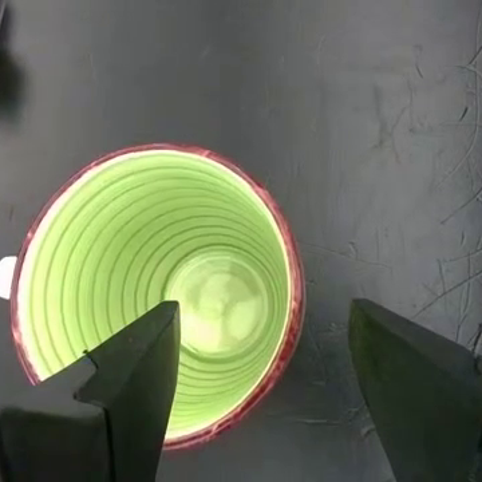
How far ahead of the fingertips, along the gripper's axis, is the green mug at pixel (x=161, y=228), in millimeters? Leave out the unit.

59

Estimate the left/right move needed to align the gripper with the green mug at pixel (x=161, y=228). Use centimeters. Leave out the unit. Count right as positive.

-3.3

